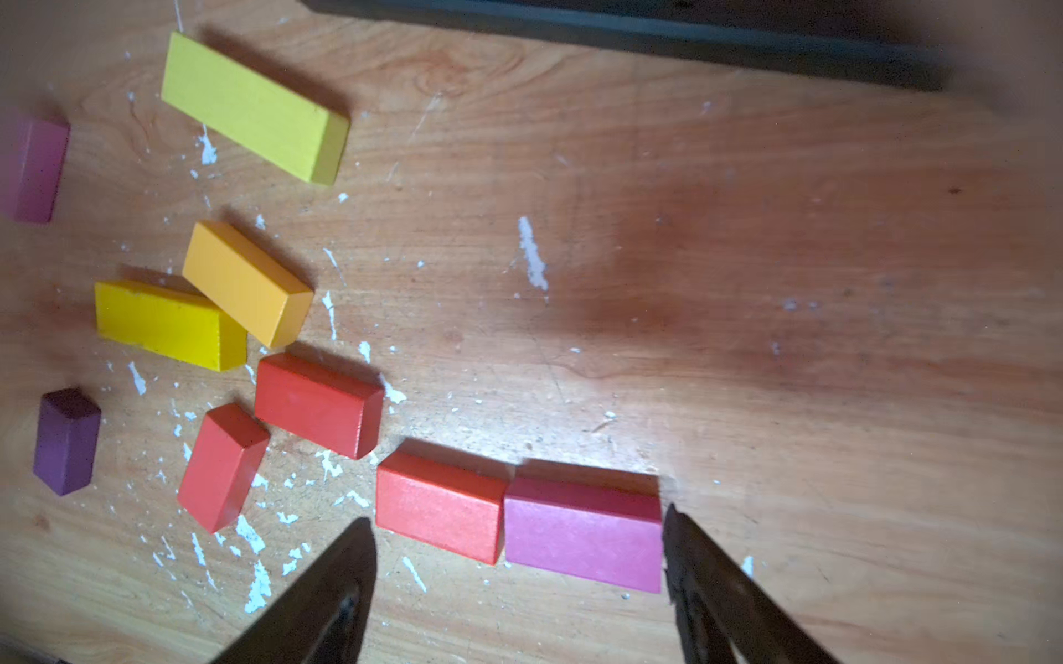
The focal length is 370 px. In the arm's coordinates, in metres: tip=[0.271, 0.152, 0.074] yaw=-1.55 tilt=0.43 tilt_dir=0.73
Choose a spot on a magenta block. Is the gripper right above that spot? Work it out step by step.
Magenta block: pixel (581, 531)
Going straight down, the gripper lands at: (567, 434)
Offset right in the picture ≈ 0.008 m
Offset up in the picture ≈ -0.029 m
Picture right, in the arm's axes = (cos(yaw), sin(yaw)) = (cos(-1.55), sin(-1.55)) = (0.021, -1.000)
Picture up, in the arm's axes = (-sin(yaw), cos(yaw)) = (1.000, 0.021)
Move = offset right × picture right + offset up × picture up = 0.008 × (0.021, -1.000) + (-0.029) × (1.000, 0.021) = (-0.029, -0.009) m
New position = tip + move = (0.271, 0.152) + (-0.029, -0.009) = (0.242, 0.143) m
Length of the move = √((-0.029)² + (-0.009)²) = 0.030 m
Lined up (within 0.02 m)? 0.030 ≥ 0.02, so no
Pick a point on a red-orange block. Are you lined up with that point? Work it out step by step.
Red-orange block: pixel (230, 444)
Going straight down, the gripper lands at: (567, 434)
Offset right in the picture ≈ -0.168 m
Offset up in the picture ≈ -0.020 m
Picture right, in the arm's axes = (cos(yaw), sin(yaw)) = (cos(-1.55), sin(-1.55)) = (0.021, -1.000)
Picture up, in the arm's axes = (-sin(yaw), cos(yaw)) = (1.000, 0.021)
Move = offset right × picture right + offset up × picture up = -0.168 × (0.021, -1.000) + (-0.020) × (1.000, 0.021) = (-0.024, 0.168) m
New position = tip + move = (0.271, 0.152) + (-0.024, 0.168) = (0.247, 0.320) m
Length of the move = √((-0.024)² + 0.168²) = 0.170 m
Lined up (within 0.02 m)? 0.170 ≥ 0.02, so no
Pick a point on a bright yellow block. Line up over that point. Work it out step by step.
Bright yellow block: pixel (289, 130)
Going straight down, the gripper lands at: (567, 434)
Offset right in the picture ≈ -0.116 m
Offset up in the picture ≈ 0.116 m
Picture right, in the arm's axes = (cos(yaw), sin(yaw)) = (cos(-1.55), sin(-1.55)) = (0.021, -1.000)
Picture up, in the arm's axes = (-sin(yaw), cos(yaw)) = (1.000, 0.021)
Move = offset right × picture right + offset up × picture up = -0.116 × (0.021, -1.000) + 0.116 × (1.000, 0.021) = (0.114, 0.118) m
New position = tip + move = (0.271, 0.152) + (0.114, 0.118) = (0.385, 0.270) m
Length of the move = √(0.114² + 0.118²) = 0.164 m
Already lined up (within 0.02 m)? 0.164 ≥ 0.02, so no
